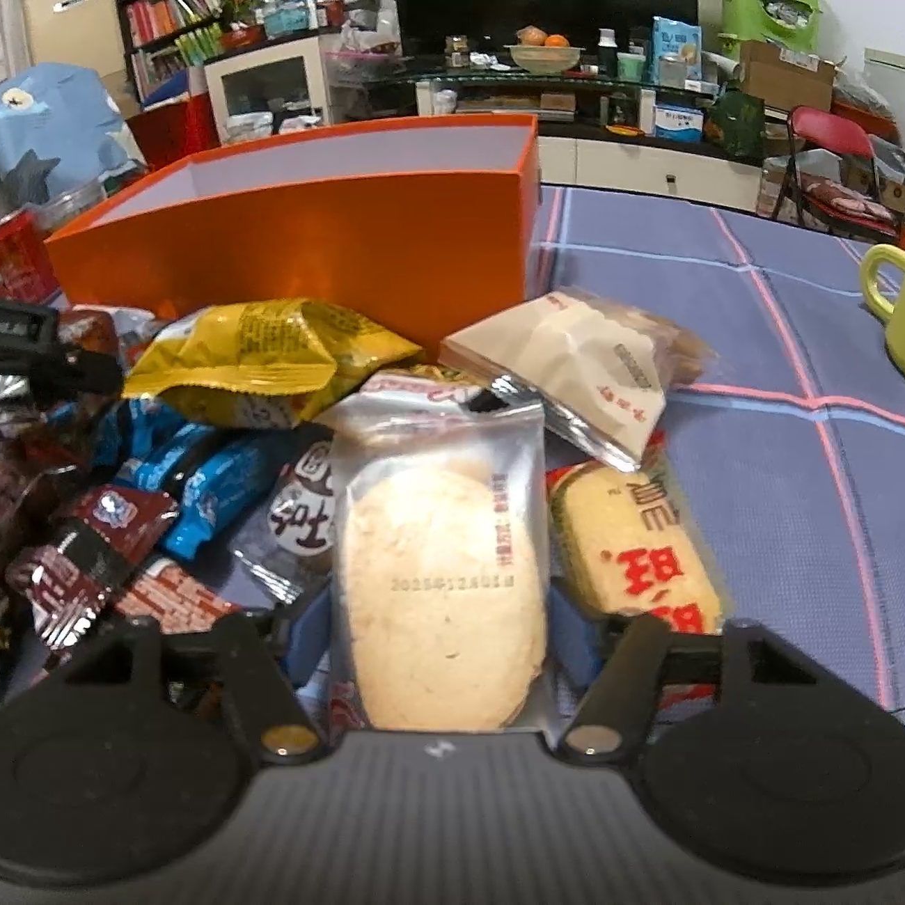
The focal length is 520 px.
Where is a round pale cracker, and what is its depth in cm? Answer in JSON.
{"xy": [453, 655], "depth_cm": 11.4}
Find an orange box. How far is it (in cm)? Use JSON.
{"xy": [399, 221], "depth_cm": 19.3}
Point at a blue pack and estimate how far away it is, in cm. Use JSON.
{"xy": [217, 473], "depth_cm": 17.8}
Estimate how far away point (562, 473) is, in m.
0.18
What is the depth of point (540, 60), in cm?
116.3
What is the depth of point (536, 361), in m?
0.19
